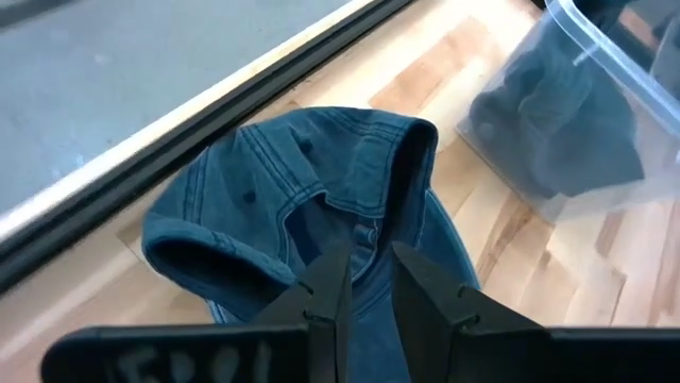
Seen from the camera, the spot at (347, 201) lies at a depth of 0.251 metres.
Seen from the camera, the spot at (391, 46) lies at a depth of 0.347 metres.
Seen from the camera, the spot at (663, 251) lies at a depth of 0.345 metres.
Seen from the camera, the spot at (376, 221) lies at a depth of 0.251 metres.
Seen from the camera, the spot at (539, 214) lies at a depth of 0.327 metres.
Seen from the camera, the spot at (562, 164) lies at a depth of 0.276 metres.
